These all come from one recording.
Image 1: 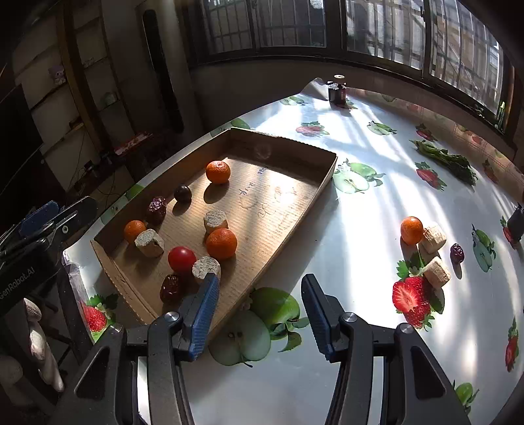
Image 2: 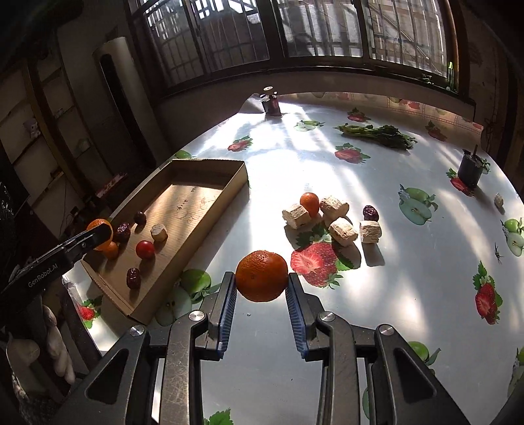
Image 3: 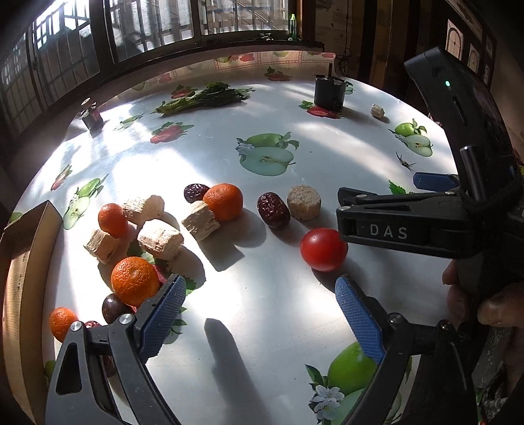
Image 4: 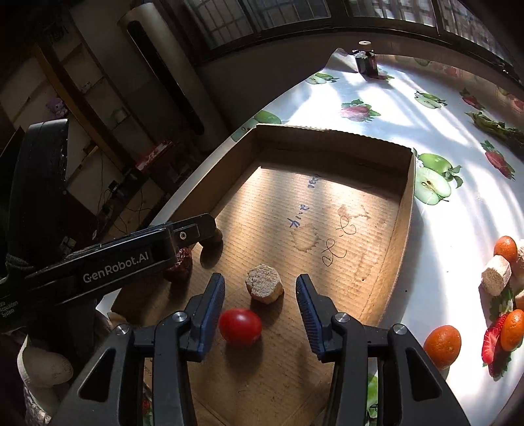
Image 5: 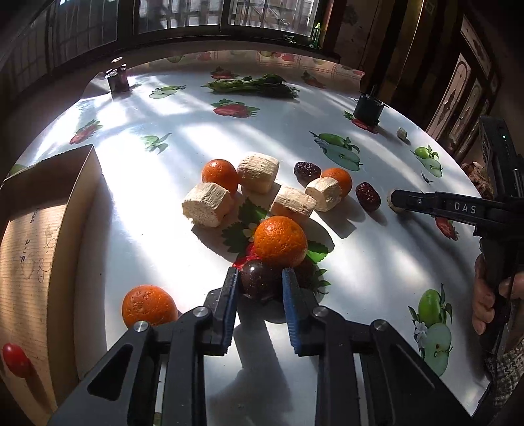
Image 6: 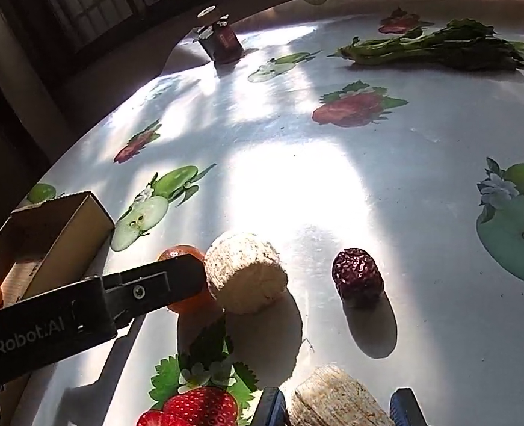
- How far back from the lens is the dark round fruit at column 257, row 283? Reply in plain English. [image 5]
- The depth of the dark round fruit at column 257, row 283 is 0.112 meters.
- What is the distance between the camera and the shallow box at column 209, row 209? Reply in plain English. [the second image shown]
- The distance between the lens and the shallow box at column 209, row 209 is 0.273 meters.
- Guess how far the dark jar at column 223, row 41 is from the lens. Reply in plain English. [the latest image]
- Along the camera's viewing axis, the dark jar at column 223, row 41 is 0.574 meters out.
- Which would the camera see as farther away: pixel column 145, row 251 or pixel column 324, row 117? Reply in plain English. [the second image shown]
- Of pixel column 145, row 251 and pixel column 324, row 117, the one farther from the camera is pixel column 324, row 117.
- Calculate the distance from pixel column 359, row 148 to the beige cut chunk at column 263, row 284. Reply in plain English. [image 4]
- The actual distance between pixel column 359, row 148 and the beige cut chunk at column 263, row 284 is close to 0.166 meters.
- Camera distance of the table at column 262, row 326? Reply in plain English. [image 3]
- The table at column 262, row 326 has a depth from the camera of 0.115 meters.
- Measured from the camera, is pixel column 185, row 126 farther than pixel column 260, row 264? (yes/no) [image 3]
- Yes.
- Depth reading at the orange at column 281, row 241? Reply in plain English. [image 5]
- Looking through the camera, the orange at column 281, row 241 is about 0.119 meters away.
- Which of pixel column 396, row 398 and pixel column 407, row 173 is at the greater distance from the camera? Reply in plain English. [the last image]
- Of pixel column 396, row 398 and pixel column 407, row 173, the one with the larger depth is pixel column 407, row 173.
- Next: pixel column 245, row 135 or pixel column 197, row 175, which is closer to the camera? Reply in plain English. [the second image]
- Looking at pixel column 245, row 135 and pixel column 197, row 175, what sits nearer the lens is pixel column 197, row 175.
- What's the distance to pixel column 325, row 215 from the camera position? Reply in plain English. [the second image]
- As far as I can tell, pixel column 325, row 215 is 0.270 meters from the camera.
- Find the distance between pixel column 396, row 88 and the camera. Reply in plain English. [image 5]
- Pixel column 396, row 88 lies at roughly 0.846 meters from the camera.
